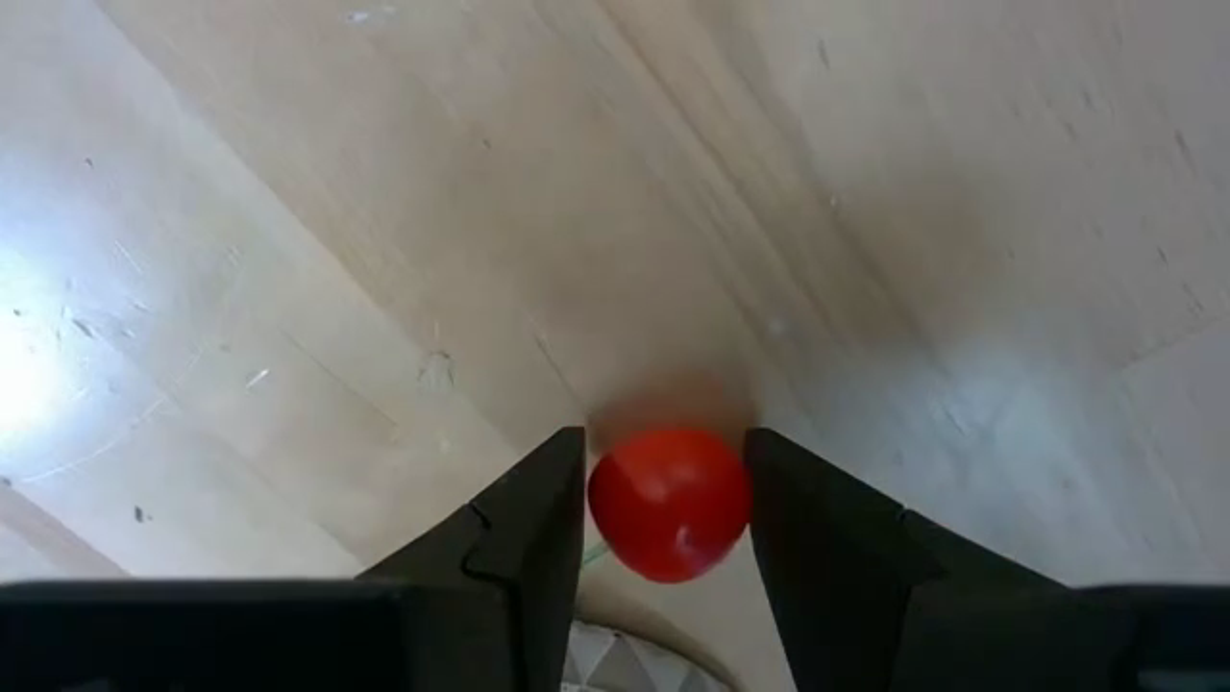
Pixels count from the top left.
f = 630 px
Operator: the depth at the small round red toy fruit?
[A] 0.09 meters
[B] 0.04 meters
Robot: [A] 0.09 meters
